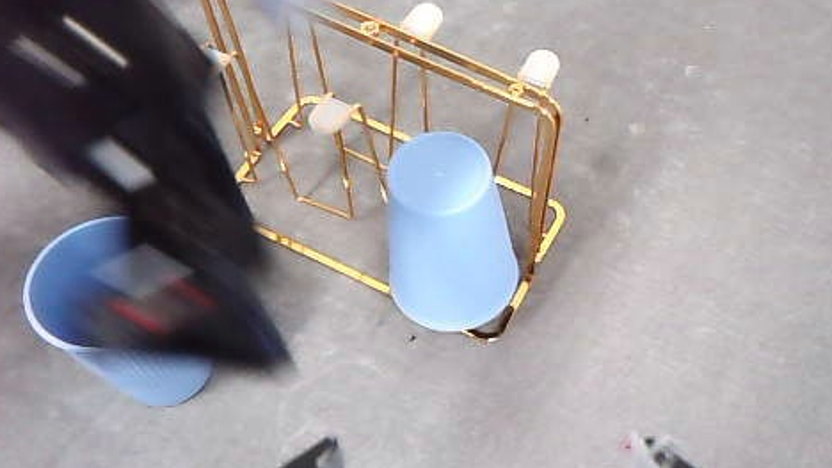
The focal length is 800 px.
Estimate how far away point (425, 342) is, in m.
0.53
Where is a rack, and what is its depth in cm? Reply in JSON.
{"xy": [424, 18], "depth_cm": 49.6}
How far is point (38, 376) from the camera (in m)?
0.50
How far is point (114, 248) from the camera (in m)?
0.46
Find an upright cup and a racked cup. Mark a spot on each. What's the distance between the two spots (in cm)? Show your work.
Upright cup: at (143, 374), depth ~ 44.8 cm
Racked cup: at (447, 237), depth ~ 41.8 cm
Offset across the image ~ 18.6 cm
Depth offset = 44.8 - 41.8 = 3.0 cm
Total distance = sqrt(offset across the image**2 + depth offset**2) = sqrt(18.6**2 + 3.0**2) = 18.8 cm
